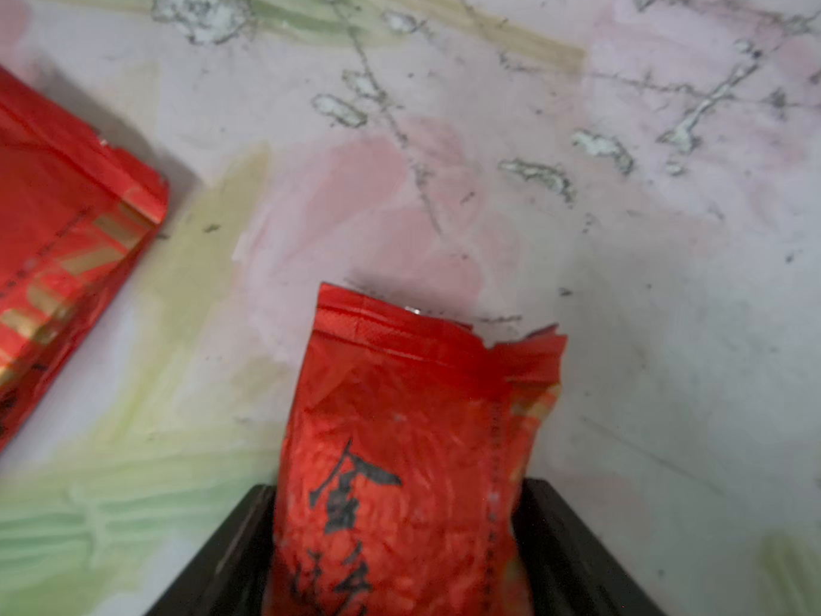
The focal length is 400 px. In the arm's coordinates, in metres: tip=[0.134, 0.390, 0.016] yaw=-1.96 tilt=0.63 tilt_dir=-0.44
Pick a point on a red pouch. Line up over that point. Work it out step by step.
Red pouch: at (419, 410)
Spot straight below the gripper: (398, 503)
Error right in the image ≈ 0.004 m
Error up in the image ≈ 0.023 m
Image right, in the arm's axes = (cos(yaw), sin(yaw)) = (cos(-1.96), sin(-1.96)) = (-0.379, -0.925)
Image up, in the arm's axes = (-sin(yaw), cos(yaw)) = (0.925, -0.379)
Move = error right · image right + error up · image up = 0.004 · (-0.379, -0.925) + 0.023 · (0.925, -0.379) = (0.020, -0.012) m
New position = tip + move = (0.134, 0.390) + (0.020, -0.012) = (0.154, 0.378) m
Distance to move = √(0.020² + (-0.012)²) = 0.023 m
Lined up already (within 0.02 m)? 0.023 ≥ 0.02, so no
